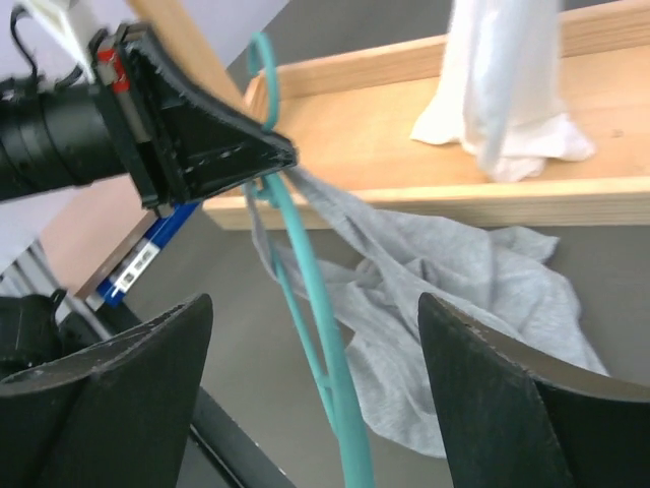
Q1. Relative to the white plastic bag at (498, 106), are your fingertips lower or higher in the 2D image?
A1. The fingertips are lower in the 2D image.

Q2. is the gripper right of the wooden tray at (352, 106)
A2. no

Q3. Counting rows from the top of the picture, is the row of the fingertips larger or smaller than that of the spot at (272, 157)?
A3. The row number is larger for the fingertips.

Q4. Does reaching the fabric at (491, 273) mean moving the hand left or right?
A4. Right, as far as I can tell.

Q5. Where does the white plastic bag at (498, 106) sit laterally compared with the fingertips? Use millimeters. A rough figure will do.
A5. 125mm to the right, roughly.

